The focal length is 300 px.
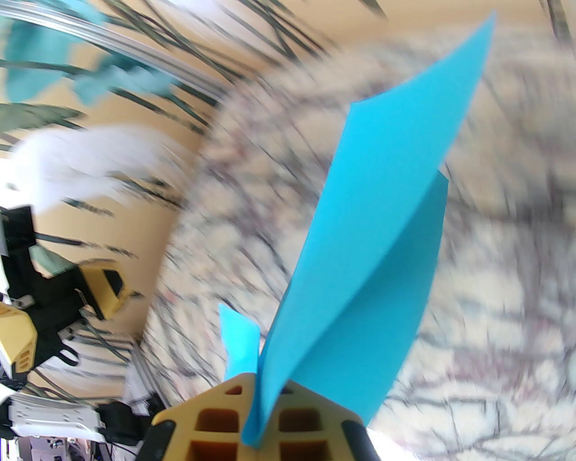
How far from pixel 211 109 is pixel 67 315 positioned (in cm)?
66.9

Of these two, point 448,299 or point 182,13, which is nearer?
point 448,299

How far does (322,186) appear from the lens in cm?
36.5

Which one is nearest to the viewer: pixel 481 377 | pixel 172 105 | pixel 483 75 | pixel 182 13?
pixel 481 377

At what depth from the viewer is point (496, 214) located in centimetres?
19.3

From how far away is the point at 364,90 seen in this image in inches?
13.65

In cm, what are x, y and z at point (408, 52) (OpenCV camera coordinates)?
(19.0, -23.2, 29.7)

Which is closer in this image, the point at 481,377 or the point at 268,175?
the point at 481,377

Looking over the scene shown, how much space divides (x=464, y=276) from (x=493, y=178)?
3.57 inches

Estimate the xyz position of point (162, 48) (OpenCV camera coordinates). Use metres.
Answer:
(-0.234, -0.438, 0.586)

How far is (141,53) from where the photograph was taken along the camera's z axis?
599mm

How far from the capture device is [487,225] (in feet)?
0.650

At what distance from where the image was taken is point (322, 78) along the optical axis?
1.380 ft

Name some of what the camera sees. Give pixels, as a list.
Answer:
- slim turquoise-blue paper plane (373, 251)

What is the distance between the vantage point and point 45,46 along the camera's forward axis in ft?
1.507

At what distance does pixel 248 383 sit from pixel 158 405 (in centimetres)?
60.4

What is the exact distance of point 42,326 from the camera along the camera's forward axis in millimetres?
207

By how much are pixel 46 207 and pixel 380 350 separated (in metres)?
0.712
